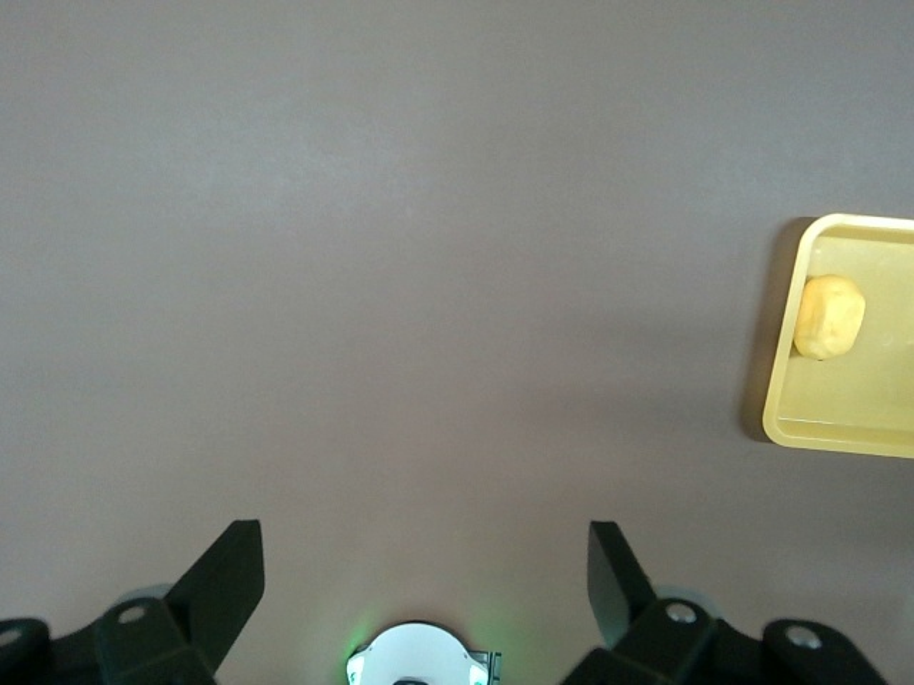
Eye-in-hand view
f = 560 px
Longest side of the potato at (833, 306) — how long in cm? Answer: About 8.9 cm.
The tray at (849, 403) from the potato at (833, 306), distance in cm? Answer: About 13.2 cm apart.
